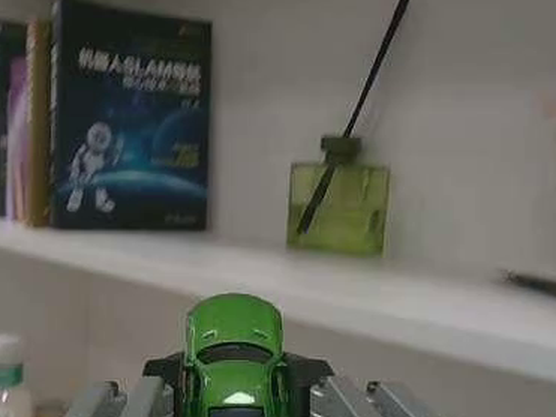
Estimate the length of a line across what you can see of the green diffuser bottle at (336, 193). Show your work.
Real size: about 9.9 cm
Edges: (289, 189), (387, 198)
Apparent size = sqrt((387 - 289)^2 + (198 - 189)^2) = 98 px
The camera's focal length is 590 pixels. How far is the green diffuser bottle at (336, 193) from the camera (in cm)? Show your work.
Depth = focal length * real size / apparent size = 590 * 9.9 / 98 = 59.6 cm
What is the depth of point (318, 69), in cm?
62.8
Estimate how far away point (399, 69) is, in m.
0.569
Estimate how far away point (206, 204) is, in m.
0.728
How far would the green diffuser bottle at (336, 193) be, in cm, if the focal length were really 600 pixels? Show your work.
Depth = focal length * real size / apparent size = 600 * 9.9 / 98 = 60.6 cm
